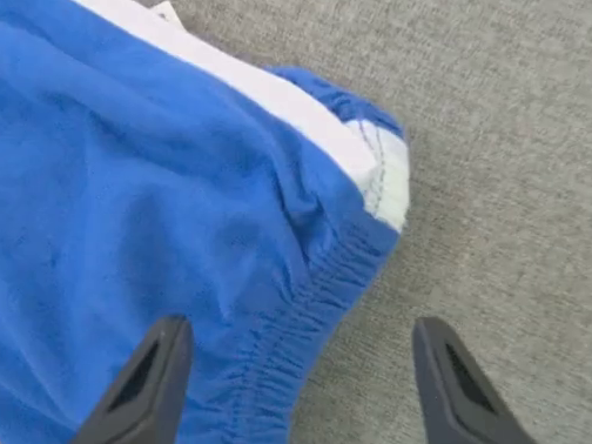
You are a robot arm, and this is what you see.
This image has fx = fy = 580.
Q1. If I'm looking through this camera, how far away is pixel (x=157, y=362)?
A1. about 3.6 inches

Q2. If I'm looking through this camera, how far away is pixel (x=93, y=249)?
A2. about 5.7 inches

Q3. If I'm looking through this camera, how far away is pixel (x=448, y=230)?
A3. about 6.4 inches

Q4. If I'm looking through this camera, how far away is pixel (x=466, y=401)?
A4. about 3.3 inches

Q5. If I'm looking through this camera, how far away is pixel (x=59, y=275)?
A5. about 6.1 inches

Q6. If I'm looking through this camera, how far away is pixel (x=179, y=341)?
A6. about 3.9 inches

